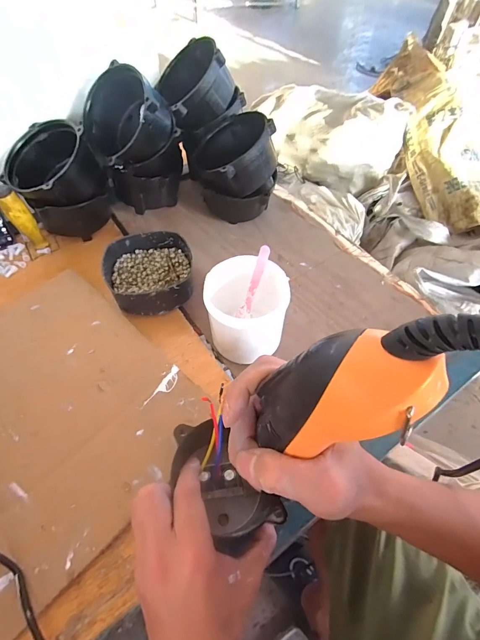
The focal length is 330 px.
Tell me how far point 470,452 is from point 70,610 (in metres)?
1.31

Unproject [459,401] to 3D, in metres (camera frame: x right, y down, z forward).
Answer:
(0.826, 0.309, 1.258)

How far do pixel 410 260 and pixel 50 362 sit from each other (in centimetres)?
126.3

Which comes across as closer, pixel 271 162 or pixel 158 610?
pixel 158 610

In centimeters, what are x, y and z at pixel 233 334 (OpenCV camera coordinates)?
(-0.7, 1.7, 37.4)

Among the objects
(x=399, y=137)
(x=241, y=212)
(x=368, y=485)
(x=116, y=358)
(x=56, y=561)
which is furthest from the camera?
(x=399, y=137)

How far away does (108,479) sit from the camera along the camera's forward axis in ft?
1.10

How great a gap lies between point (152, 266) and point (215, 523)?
1.135 ft

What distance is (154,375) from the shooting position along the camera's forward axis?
0.40 m

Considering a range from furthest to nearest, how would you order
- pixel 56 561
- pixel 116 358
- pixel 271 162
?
1. pixel 271 162
2. pixel 116 358
3. pixel 56 561

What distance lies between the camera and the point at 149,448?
0.35 m

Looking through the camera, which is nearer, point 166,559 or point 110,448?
point 166,559

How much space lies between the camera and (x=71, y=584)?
0.973ft

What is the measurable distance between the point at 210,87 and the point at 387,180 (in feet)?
3.49

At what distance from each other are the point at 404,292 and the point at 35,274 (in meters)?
0.56

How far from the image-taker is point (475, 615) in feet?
1.39

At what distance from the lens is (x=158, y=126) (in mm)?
477

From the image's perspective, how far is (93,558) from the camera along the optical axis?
0.30m

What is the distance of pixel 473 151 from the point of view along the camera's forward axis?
1.38 meters

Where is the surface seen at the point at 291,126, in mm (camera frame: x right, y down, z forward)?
(237, -886, 1530)

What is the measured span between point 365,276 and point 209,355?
0.906 feet

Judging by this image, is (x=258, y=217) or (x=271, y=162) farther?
(x=258, y=217)

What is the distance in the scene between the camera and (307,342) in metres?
0.45
